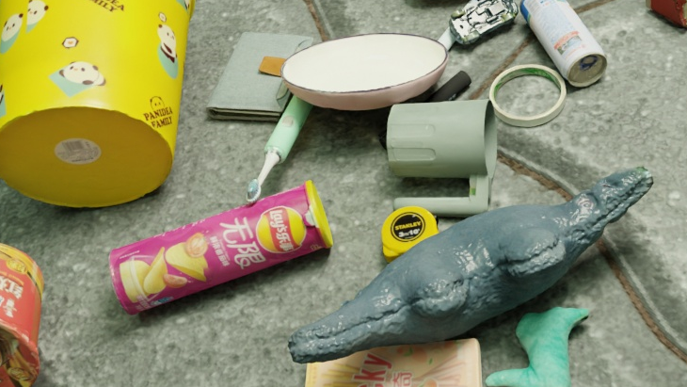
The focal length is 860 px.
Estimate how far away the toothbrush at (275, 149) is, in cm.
94.3
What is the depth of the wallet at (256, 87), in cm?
105.7
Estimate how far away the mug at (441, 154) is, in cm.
90.0
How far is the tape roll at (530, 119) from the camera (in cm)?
97.4
